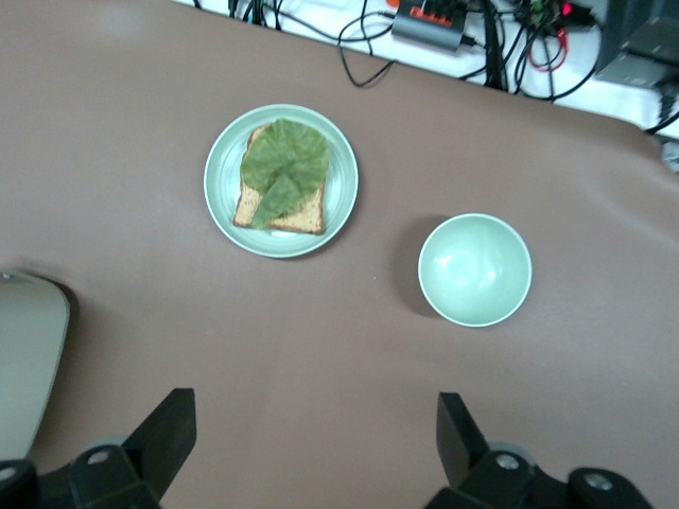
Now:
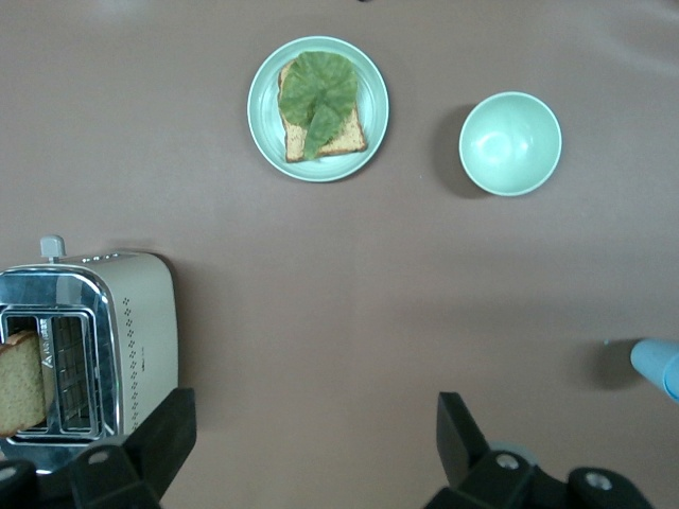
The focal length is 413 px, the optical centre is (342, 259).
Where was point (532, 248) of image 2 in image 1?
[478, 389]
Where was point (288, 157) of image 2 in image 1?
[235, 220]
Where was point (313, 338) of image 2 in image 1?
[208, 429]
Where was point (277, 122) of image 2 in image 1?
[236, 181]
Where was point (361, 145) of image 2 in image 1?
[317, 228]
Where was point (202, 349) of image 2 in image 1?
[78, 407]
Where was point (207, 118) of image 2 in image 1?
[165, 157]
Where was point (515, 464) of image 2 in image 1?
on the gripper
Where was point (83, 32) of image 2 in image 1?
[67, 41]
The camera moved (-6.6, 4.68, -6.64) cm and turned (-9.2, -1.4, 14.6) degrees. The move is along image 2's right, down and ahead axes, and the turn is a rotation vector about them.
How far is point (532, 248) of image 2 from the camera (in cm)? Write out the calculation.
Match in image 1: (478, 389)
Lens distortion: small
Corrected for the turn = (478, 389) rotated by (9.2, 1.4, -14.6) degrees = (505, 282)
Disparity in y = 282 - 248 = 34 px
Pixels from centre = 282 - 259 = 23 px
Depth = (focal length × move down - pixels from centre × move ahead) / disparity = (413 × 4.68 - 23 × (-6.64)) / 34 = (1932.84 - (-152.72)) / 34 = 2085.56 / 34 = 61.3 cm
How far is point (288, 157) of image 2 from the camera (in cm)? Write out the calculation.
Match in image 1: (235, 220)
Lens distortion: small
Corrected for the turn = (235, 220) rotated by (9.2, 1.4, -14.6) degrees = (228, 181)
Disparity in x = 228 - 288 = -60 px
Pixels from centre = 228 - 342 = -114 px
Depth = (focal length × move right - pixels from centre × move ahead) / disparity = (413 × (-6.6) - (-114) × (-6.64)) / (-60) = (-2725.8 - 756.96) / (-60) = -3482.76 / (-60) = 58.0 cm
